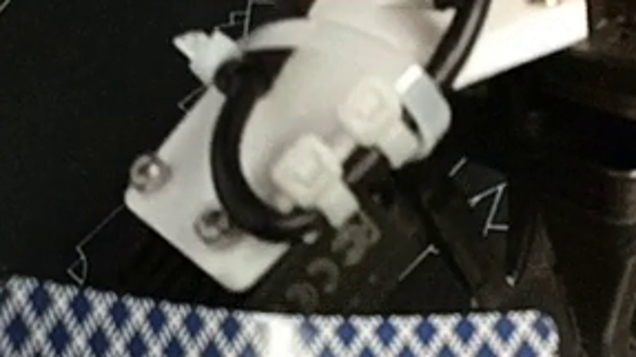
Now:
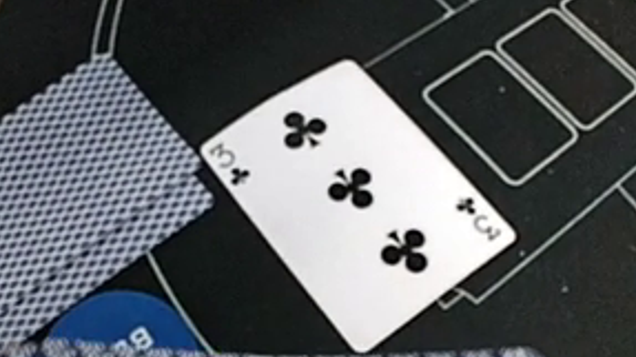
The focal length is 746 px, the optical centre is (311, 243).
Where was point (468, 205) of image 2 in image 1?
hidden
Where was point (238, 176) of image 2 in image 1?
hidden
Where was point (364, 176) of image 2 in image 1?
hidden
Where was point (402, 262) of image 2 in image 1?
out of view
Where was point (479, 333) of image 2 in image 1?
out of view
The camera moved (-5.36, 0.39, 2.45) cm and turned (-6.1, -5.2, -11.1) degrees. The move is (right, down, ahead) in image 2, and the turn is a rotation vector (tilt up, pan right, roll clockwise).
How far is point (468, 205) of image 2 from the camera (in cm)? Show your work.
Match in image 1: hidden, so can't triangulate
Depth by eye ≈ 22.7 cm
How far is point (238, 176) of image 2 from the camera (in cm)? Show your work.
Match in image 1: hidden, so can't triangulate
Depth by eye ≈ 23.3 cm
